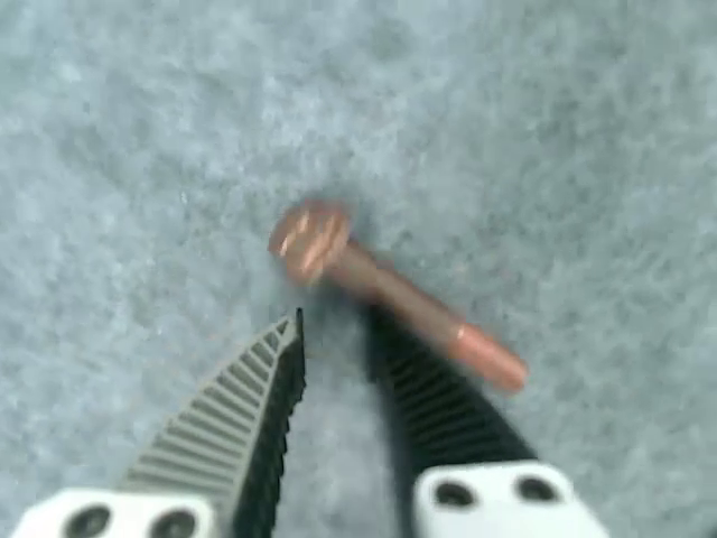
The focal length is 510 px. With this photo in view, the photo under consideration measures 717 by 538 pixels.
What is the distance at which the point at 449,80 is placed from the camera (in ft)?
0.395

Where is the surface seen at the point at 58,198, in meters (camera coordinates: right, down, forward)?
(-0.070, -0.017, 0.124)

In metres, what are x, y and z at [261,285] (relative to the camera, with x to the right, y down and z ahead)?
(-0.023, 0.005, 0.135)

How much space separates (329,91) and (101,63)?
5.1 centimetres

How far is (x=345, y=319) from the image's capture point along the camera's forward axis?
13.6 cm

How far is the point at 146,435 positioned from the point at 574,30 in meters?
0.155

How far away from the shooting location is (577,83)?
0.405 feet

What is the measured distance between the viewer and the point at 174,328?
5.44 inches

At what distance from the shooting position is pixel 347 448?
0.150m

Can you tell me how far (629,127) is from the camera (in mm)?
128

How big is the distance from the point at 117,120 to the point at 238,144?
28 millimetres

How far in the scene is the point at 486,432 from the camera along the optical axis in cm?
8.9

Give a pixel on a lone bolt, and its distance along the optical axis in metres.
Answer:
(392, 296), 0.127 metres

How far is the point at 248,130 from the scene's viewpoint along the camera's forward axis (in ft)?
0.397

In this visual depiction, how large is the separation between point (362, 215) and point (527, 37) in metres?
0.056
